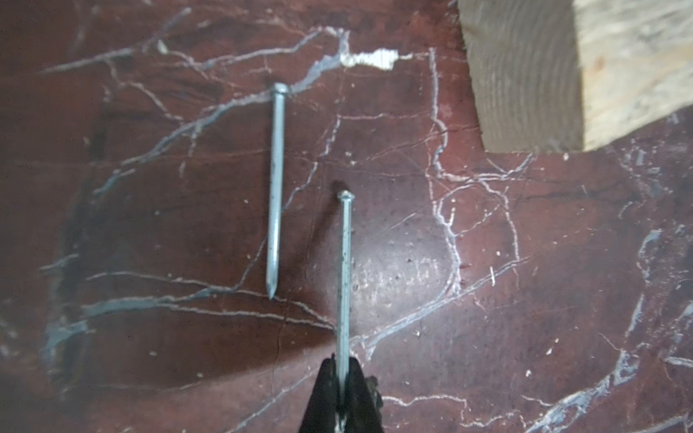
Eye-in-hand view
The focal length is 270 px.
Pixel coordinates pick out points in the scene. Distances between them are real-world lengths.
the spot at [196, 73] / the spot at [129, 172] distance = 3.5 cm
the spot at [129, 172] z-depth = 8.4 cm
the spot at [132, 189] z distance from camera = 8.5 cm
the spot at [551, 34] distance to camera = 7.3 cm
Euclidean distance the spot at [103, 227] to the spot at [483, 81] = 13.6 cm
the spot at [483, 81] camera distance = 9.9 cm
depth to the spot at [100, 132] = 8.0 cm
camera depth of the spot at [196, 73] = 8.2 cm
